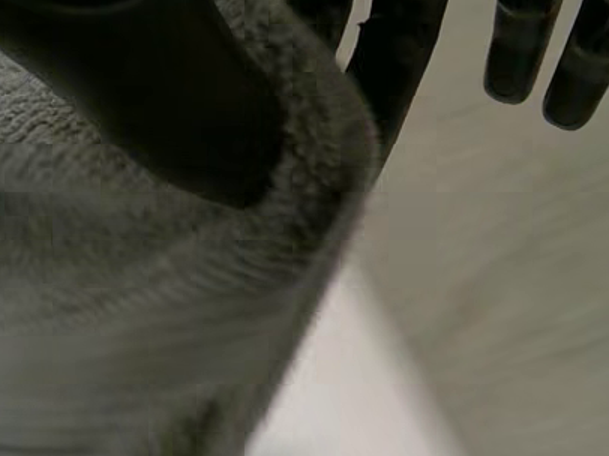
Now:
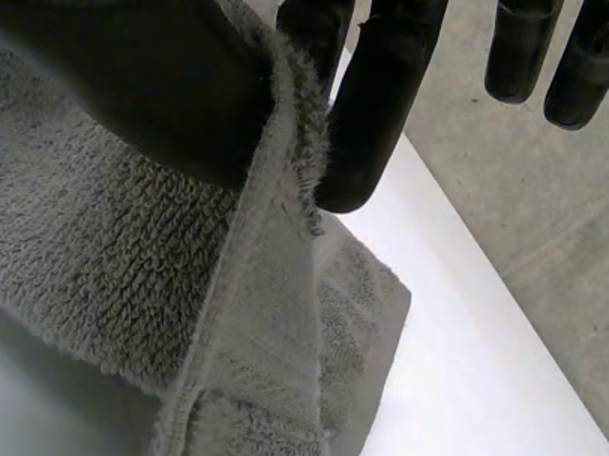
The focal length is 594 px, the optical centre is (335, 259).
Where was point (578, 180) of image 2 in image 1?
[452, 240]
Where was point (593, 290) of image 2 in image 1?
[462, 352]
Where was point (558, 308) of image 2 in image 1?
[429, 369]
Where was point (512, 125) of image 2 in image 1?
[393, 179]
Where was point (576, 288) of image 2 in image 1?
[447, 350]
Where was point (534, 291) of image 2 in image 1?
[408, 350]
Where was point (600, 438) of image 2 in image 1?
out of view
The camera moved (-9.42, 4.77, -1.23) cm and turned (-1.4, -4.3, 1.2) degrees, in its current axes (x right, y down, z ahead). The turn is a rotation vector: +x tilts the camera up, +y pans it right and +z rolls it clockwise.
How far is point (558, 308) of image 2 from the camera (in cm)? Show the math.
Match in image 1: (429, 369)
Lens distortion: small
Without the rotation = (429, 369) rotated by (1.4, 4.3, -1.2) degrees = (477, 353)
Shift in x = 477 − 558 = -81 px
Pixels from centre = 477 − 335 = 142 px
Depth = (focal length × move right − pixels from centre × move ahead) ÷ shift = (594 × (-9.42) − 142 × (-1.23)) ÷ (-81) = (-5595.48 − (-174.66)) ÷ (-81) = -5420.82 ÷ (-81) = 66.9 cm
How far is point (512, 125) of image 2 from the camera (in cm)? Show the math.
Match in image 1: (393, 179)
Lens distortion: small
Without the rotation = (393, 179) rotated by (1.4, 4.3, -1.2) degrees = (437, 162)
Shift in x = 437 − 512 = -75 px
Pixels from centre = 437 − 335 = 102 px
Depth = (focal length × move right − pixels from centre × move ahead) ÷ shift = (594 × (-9.42) − 102 × (-1.23)) ÷ (-75) = (-5595.48 − (-125.46)) ÷ (-75) = -5470.02 ÷ (-75) = 72.9 cm
